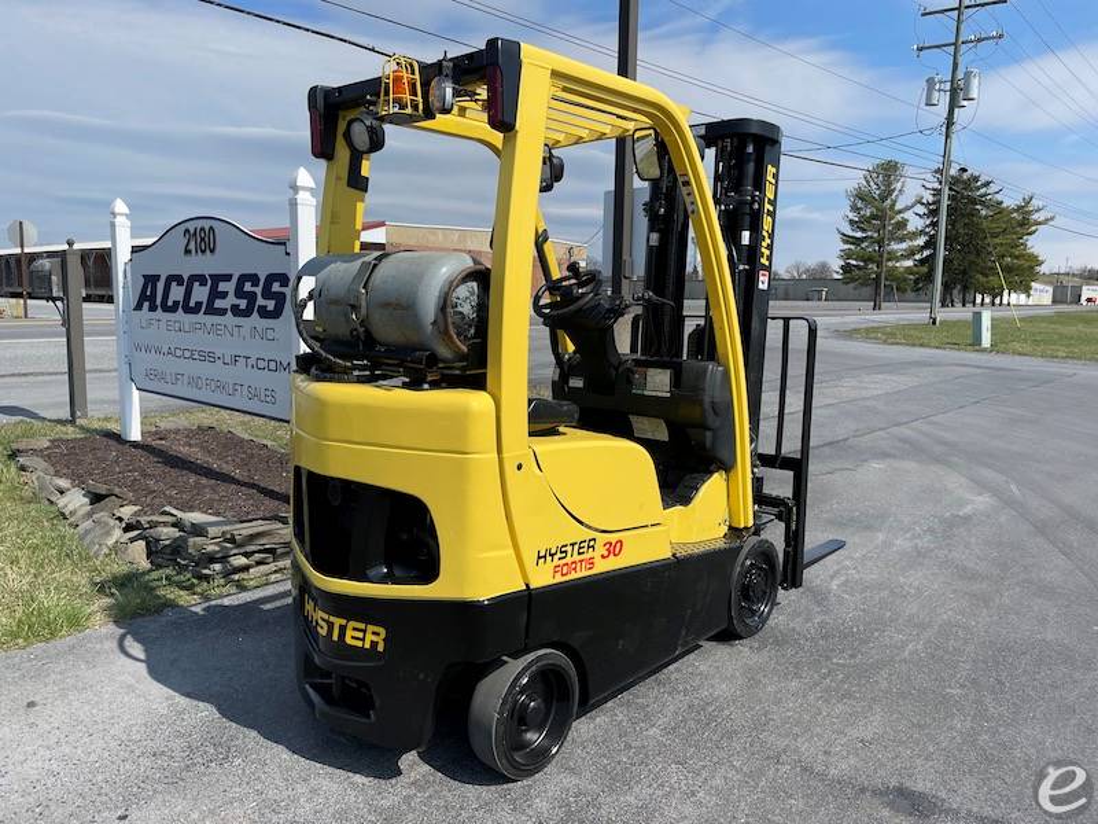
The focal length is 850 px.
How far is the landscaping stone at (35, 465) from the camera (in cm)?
775.8
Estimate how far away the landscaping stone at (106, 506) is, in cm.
650.0
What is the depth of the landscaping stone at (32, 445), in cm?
849.2
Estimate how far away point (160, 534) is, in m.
5.609
